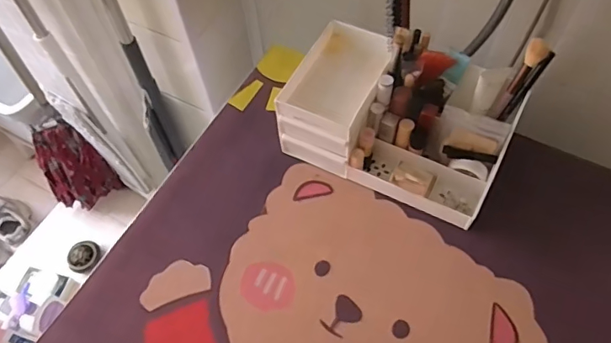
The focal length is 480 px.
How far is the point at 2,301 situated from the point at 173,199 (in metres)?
0.719

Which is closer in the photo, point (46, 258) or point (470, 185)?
point (470, 185)

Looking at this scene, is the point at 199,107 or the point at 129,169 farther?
the point at 129,169

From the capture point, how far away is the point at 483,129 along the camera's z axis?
574 millimetres

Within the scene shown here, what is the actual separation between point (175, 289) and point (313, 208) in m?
0.191

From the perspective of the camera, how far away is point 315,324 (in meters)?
0.531

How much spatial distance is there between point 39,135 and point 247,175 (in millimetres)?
720

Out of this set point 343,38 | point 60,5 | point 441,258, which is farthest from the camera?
point 60,5

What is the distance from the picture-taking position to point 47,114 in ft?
3.607

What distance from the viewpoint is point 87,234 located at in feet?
4.048

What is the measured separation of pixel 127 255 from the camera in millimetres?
582

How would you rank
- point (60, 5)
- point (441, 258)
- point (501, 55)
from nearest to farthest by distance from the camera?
point (441, 258) → point (501, 55) → point (60, 5)

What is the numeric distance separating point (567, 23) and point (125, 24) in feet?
2.275

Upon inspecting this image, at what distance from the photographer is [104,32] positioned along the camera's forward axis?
940 millimetres

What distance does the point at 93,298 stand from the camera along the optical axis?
1.832 ft

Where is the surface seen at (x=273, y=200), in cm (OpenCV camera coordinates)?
(-4.2, 3.7, 62.1)

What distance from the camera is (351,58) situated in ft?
2.103

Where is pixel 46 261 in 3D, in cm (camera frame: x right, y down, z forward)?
(-66.4, 23.0, 124.4)

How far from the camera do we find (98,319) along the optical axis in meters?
0.549

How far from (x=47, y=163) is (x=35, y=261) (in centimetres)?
26.9

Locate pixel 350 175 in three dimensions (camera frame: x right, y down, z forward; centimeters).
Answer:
(5.8, 0.5, 62.4)

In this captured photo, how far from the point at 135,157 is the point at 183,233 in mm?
649

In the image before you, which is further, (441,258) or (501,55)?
(501,55)
